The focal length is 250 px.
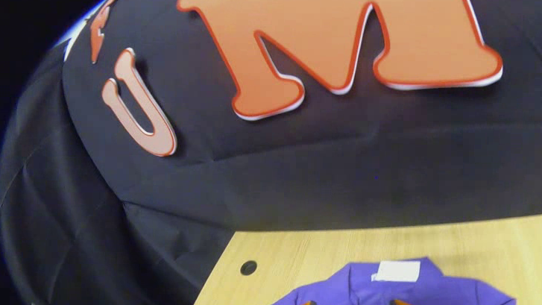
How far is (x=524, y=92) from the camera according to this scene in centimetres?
16.3

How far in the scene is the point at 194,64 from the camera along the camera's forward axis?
336 millimetres

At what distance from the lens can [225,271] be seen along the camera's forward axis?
0.608 metres

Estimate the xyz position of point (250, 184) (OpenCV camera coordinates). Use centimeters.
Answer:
(-4.5, 7.5, 51.1)

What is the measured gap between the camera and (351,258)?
46.7cm

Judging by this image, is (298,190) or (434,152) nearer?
(434,152)

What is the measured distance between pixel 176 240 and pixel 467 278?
2.947ft

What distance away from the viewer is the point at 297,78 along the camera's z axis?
0.295 metres

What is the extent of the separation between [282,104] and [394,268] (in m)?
0.402

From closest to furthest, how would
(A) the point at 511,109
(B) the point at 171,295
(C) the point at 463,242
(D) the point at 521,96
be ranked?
(D) the point at 521,96 → (A) the point at 511,109 → (C) the point at 463,242 → (B) the point at 171,295

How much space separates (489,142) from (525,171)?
117 millimetres

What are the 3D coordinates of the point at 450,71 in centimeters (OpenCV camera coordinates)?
(18.3, -11.9, 20.1)

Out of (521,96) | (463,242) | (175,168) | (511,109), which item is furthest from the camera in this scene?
(175,168)

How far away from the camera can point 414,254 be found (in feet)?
1.289

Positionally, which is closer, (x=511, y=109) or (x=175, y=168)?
(x=511, y=109)

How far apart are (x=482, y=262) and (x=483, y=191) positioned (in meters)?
0.173

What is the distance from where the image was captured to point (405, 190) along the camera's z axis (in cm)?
37.7

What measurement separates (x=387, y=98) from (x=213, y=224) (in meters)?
0.676

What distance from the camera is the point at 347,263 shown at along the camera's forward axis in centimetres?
43.6

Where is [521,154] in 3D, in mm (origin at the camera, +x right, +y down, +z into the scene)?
(365, -27, 217)

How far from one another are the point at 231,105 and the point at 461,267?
1.765ft

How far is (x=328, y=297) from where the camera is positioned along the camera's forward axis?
15.08 inches

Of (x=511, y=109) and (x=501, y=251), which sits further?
(x=501, y=251)
